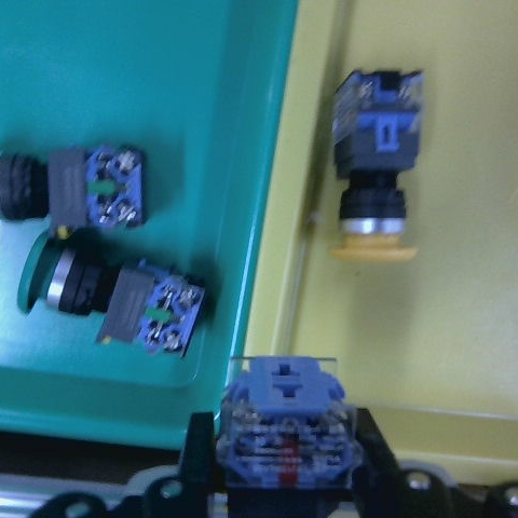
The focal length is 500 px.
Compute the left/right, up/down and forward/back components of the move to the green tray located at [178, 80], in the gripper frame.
4.1 centimetres left; 13.1 centimetres up; 8.6 centimetres forward.

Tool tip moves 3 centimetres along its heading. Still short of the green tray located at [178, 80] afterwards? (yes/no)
Yes.

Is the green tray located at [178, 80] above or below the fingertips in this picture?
Above.

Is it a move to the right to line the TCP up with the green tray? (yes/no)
No.

